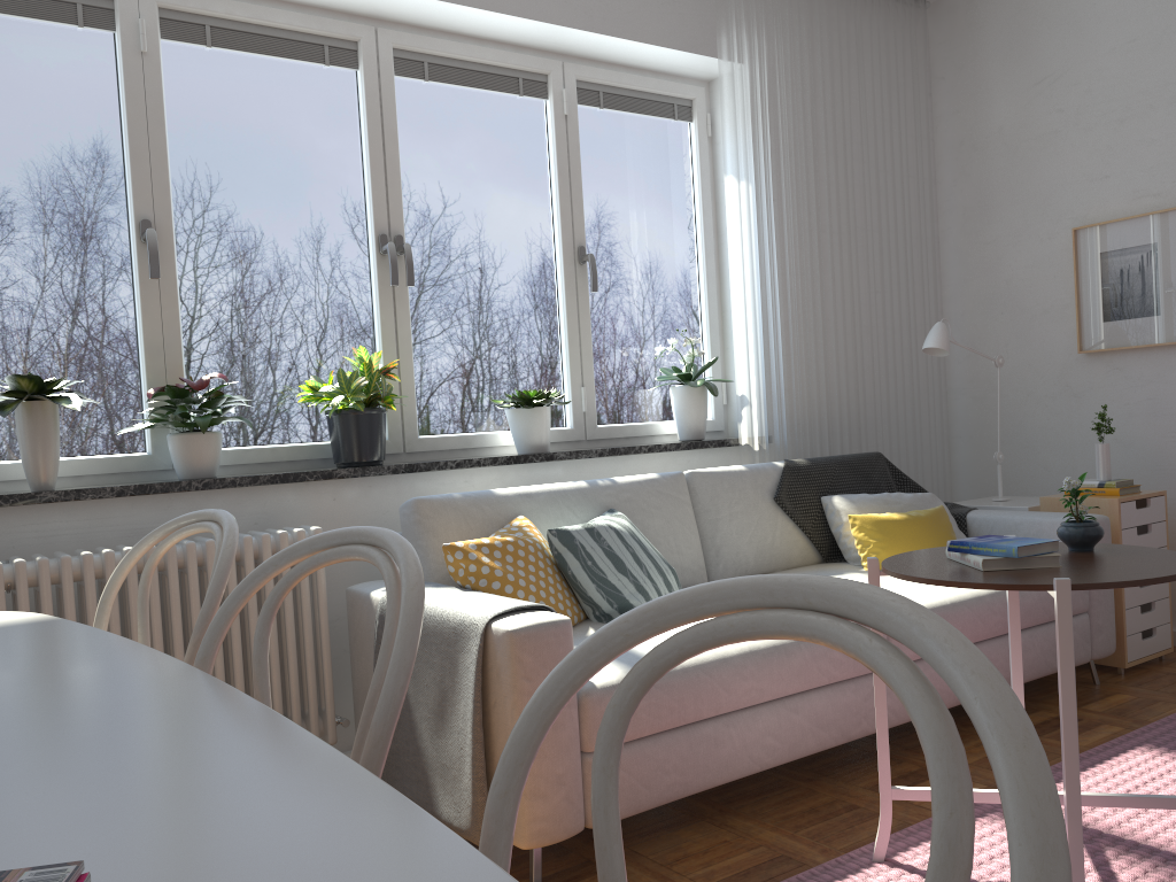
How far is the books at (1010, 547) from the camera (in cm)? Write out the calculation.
Edge pixels: (948, 543), (1058, 548)
True size ≈ 23.3 cm
Size in the image = √((1058 - 948)² + (548 - 543)²) = 110 px
Focal length ≈ 1020 px
Depth = focal length × true size / size in the image = 1020 × 23.3 / 110 = 216.1 cm
